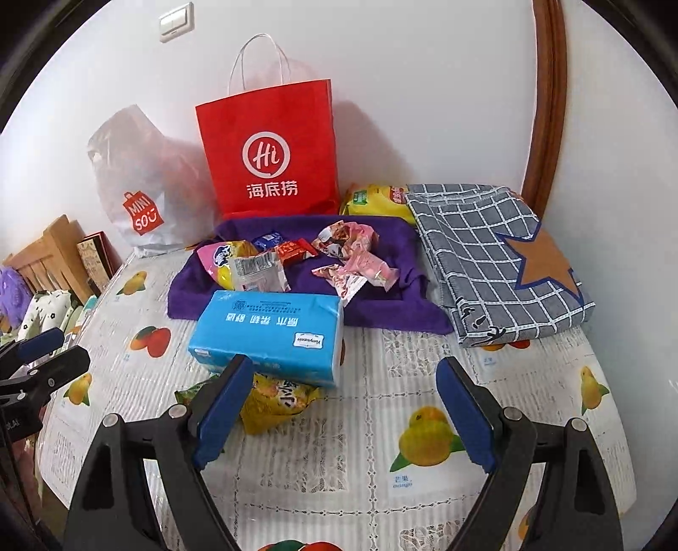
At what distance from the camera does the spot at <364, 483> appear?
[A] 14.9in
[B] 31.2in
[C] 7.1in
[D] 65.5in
C
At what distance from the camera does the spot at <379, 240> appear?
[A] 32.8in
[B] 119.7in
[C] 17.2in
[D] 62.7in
C
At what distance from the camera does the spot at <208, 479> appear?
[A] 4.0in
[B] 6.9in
B
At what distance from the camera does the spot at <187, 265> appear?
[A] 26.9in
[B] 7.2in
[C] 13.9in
C
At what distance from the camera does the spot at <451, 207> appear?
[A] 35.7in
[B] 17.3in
B
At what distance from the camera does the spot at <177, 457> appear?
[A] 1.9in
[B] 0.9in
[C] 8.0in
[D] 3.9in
A
